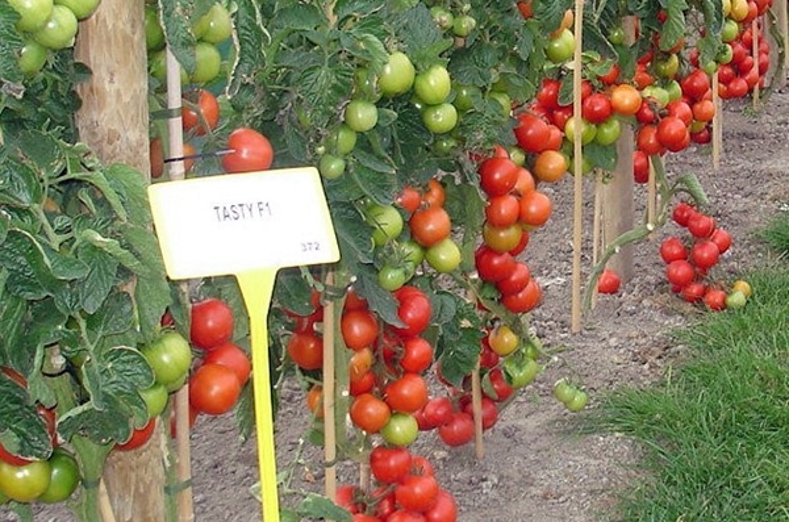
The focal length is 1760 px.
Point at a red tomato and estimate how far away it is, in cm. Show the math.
Pixel: (213, 389)
Edges: (190, 395), (239, 384)
Span in the image = √((239 - 190)² + (395 - 384)²) = 50 px
Actual span ≈ 6.3 cm
Distance = focal length · actual span / span in the image = 1760 · 6.3 / 50 = 221.8 cm
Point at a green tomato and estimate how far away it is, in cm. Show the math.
Pixel: (61, 477)
Edges: (53, 502), (67, 452)
Span in the image = √((67 - 53)² + (502 - 452)²) = 52 px
Actual span ≈ 6.2 cm
Distance = focal length · actual span / span in the image = 1760 · 6.2 / 52 = 209.8 cm
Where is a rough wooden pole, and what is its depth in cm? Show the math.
Pixel: (621, 191)
Edges: (623, 280), (629, 17)
Span in the image = √((629 - 623)² + (280 - 17)²) = 263 px
Actual span ≈ 60.7 cm
Distance = focal length · actual span / span in the image = 1760 · 60.7 / 263 = 406.2 cm
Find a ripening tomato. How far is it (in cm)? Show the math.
Pixel: (211, 324)
Edges: (204, 349), (217, 299)
Span in the image = √((217 - 204)² + (349 - 299)²) = 52 px
Actual span ≈ 6.4 cm
Distance = focal length · actual span / span in the image = 1760 · 6.4 / 52 = 216.6 cm
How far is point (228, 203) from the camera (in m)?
2.031
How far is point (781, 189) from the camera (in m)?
4.981
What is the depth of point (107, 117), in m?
2.072
